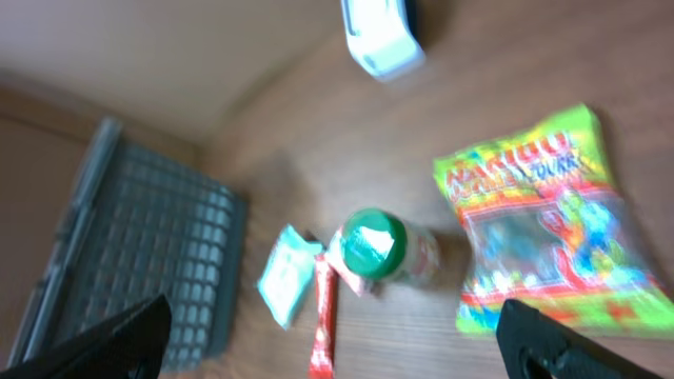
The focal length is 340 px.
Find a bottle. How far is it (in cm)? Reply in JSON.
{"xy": [390, 247], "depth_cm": 30.2}
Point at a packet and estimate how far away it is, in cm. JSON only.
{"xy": [524, 184], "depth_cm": 28.3}
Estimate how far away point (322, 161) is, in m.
0.562
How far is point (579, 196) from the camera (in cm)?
25.9
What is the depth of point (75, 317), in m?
0.450
